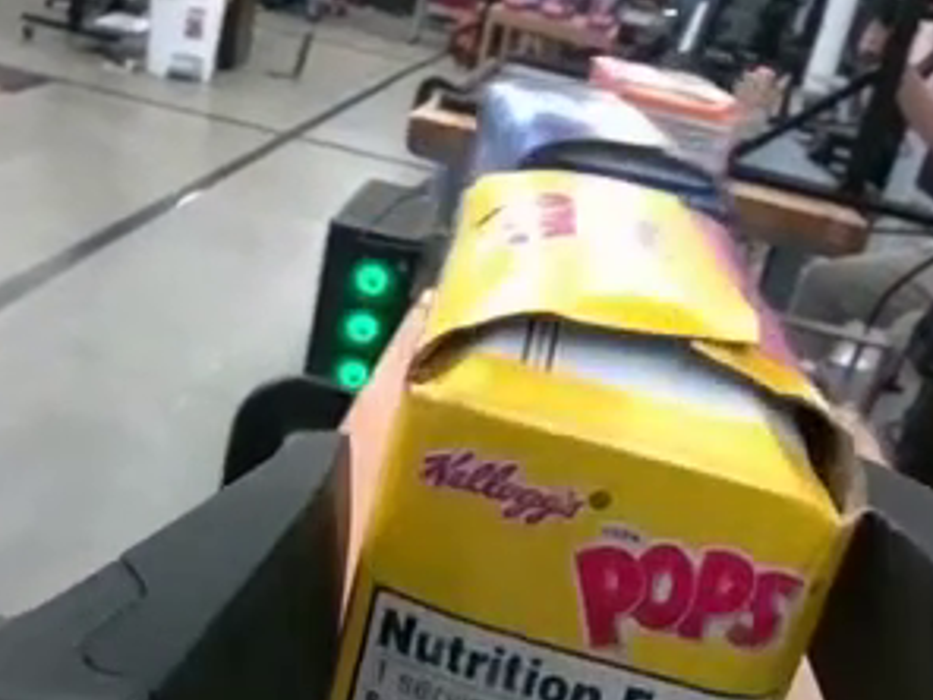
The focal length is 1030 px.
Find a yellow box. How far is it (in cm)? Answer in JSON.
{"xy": [606, 537], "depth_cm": 8.3}
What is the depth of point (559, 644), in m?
0.086
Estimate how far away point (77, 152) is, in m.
3.917
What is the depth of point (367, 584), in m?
0.088
